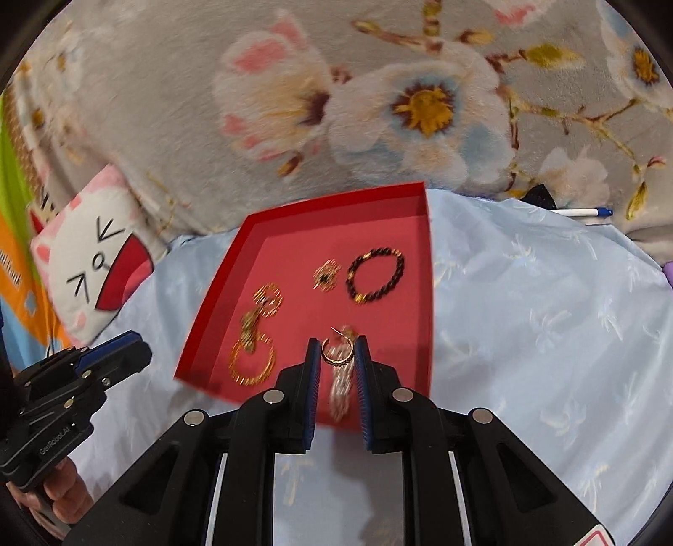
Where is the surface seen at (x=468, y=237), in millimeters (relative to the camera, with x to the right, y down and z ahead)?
(143, -50, 258)

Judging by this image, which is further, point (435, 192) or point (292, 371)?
point (435, 192)

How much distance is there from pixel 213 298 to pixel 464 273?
28.1 cm

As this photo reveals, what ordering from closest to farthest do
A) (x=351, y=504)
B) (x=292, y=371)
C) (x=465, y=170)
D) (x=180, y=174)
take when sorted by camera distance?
(x=292, y=371) → (x=351, y=504) → (x=465, y=170) → (x=180, y=174)

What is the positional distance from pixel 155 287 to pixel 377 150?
0.454 m

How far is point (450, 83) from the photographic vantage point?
187 mm

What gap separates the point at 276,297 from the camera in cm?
30.3

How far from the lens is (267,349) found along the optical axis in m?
0.264

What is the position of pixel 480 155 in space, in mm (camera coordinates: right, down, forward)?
(172, -154, 254)

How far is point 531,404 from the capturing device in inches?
5.97

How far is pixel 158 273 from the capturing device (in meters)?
0.438

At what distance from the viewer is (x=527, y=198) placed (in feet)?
0.917

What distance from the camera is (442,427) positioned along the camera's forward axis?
6.4 cm

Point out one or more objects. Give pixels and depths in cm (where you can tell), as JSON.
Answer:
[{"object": "gold hoop earring", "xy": [336, 350]}, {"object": "silvery drop earring", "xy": [340, 386], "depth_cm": 20.1}, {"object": "pale blue cloth", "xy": [547, 315], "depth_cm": 18.1}, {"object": "dark beaded bracelet", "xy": [376, 275]}, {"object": "grey floral blanket", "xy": [378, 105], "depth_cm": 23.4}, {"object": "pen", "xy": [584, 212]}]

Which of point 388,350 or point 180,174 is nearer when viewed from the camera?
point 388,350

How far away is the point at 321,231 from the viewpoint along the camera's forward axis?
1.116 ft

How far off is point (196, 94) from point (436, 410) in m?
0.399

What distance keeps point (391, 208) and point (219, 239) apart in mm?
331
